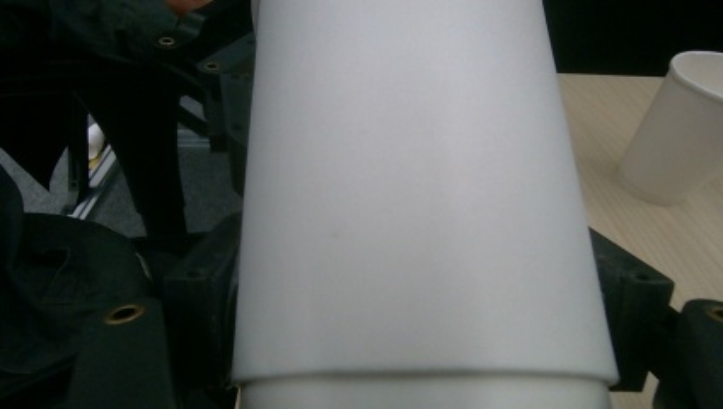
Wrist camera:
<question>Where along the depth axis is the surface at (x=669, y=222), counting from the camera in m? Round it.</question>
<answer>0.32 meters</answer>
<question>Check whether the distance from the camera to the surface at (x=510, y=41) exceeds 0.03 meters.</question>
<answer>yep</answer>
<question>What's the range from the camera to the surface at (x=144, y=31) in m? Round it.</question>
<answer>0.27 meters</answer>
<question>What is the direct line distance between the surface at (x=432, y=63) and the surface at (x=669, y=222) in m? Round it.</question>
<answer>0.36 meters</answer>
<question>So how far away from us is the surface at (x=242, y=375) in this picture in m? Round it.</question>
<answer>0.06 meters</answer>
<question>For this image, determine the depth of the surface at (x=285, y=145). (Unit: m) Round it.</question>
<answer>0.07 meters</answer>
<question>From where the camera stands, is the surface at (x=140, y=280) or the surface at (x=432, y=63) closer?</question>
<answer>the surface at (x=432, y=63)</answer>
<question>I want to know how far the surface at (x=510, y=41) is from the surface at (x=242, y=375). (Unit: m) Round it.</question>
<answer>0.08 meters</answer>
